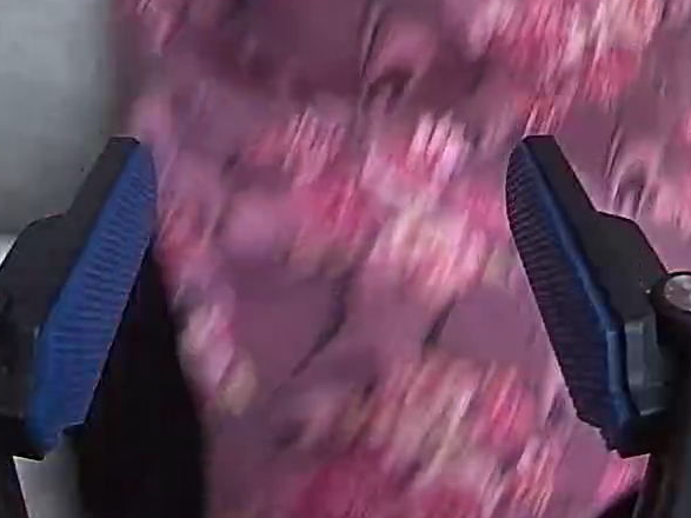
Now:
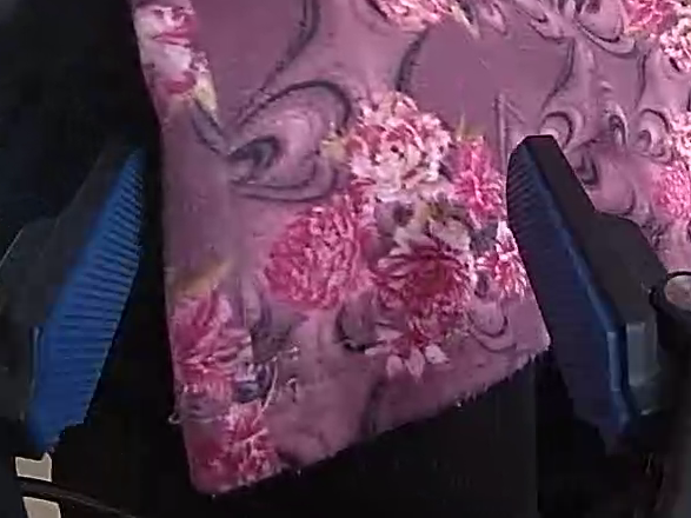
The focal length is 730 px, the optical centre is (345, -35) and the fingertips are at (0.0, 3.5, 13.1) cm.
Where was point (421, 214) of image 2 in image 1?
[445, 452]
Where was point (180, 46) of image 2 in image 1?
[223, 344]
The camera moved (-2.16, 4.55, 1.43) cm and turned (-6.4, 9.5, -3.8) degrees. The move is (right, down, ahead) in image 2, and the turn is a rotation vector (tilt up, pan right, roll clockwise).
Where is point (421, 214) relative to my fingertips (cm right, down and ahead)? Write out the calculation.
In image 1: (445, 452)
Lens distortion: too large to triangulate
Depth ≈ 13.7 cm
Right of the camera ≈ 1.5 cm
Down from the camera ≈ 4.9 cm
Offset = (right, down, depth) − fingertips = (1.5, 4.9, 13.7) − (0.0, 3.5, 13.1) = (1.5, 1.4, 0.6) cm
Would the fingertips close on that exact spot? maybe
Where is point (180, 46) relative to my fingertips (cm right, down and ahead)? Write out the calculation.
In image 1: (223, 344)
Lens distortion: too large to triangulate
Depth ≈ 12.3 cm
Right of the camera = (x − centre x) × depth ÷ focal length = (180 − 345) × 12.3 ÷ 730 = -2.8 cm
Down from the camera = (y − centre y) × depth ÷ focal length = (46 − (-35)) × 12.3 ÷ 730 = 1.4 cm
Offset = (right, down, depth) − fingertips = (-2.8, 1.4, 12.3) − (0.0, 3.5, 13.1) = (-2.8, -2.1, -0.8) cm
Would the fingertips close on that exact spot? no
